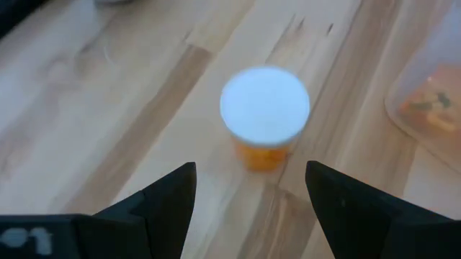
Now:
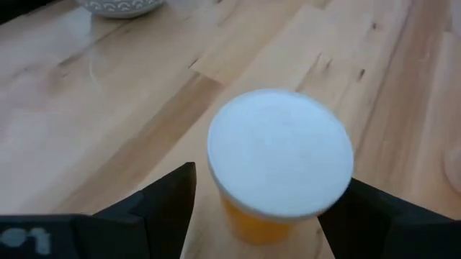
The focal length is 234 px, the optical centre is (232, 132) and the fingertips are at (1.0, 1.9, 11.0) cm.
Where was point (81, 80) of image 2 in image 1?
[100, 62]
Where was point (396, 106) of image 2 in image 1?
[356, 54]
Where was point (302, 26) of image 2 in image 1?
out of view
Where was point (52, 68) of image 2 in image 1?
[75, 55]
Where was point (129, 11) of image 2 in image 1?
out of view
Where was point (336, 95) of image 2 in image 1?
[305, 51]
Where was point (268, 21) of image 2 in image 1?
out of view
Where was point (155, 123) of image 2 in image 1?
[162, 93]
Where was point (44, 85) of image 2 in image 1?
[72, 71]
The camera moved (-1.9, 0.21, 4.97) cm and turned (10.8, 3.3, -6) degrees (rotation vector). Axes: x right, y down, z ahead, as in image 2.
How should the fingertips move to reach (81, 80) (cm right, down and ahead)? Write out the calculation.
Match in image 1: (100, 62)
Lens distortion: small, but the parallax is too slight for a reliable depth
Depth by eye ≈ 18.6 cm
Right of the camera ≈ -12.2 cm
Down from the camera ≈ -4.2 cm
From the fingertips = (right, down, depth) − fingertips = (-12.2, -4.2, 18.6) − (1.0, 1.9, 11.0) = (-13.2, -6.1, 7.6) cm
Between the fingers? no
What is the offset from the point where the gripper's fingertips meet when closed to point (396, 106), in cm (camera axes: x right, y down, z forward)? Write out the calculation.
Match in image 1: (356, 54)
Lens distortion: small
Without the rotation = (356, 54) rotated by (-10.8, -3.3, 6) degrees = (340, 114)
Shift in x = 340 − 396 = -56 px
Pixels from centre = 340 − 232 = 108 px
Depth = (focal length × move right − pixels from centre × move ahead) ÷ shift = (234 × (-1.9) − 108 × 4.97) ÷ (-56) = (-444.6 − 536.76) ÷ (-56) = -981.36 ÷ (-56) = 17.5 cm
Right of the camera = (x − centre x) × depth ÷ focal length = (396 − 232) × 17.5 ÷ 234 = 12.3 cm
Down from the camera = (y − centre y) × depth ÷ focal length = (106 − 132) × 17.5 ÷ 234 = -1.9 cm
From the fingertips = (right, down, depth) − fingertips = (12.3, -1.9, 17.5) − (1.0, 1.9, 11.0) = (11.3, -3.8, 6.5) cm
Between the fingers? no
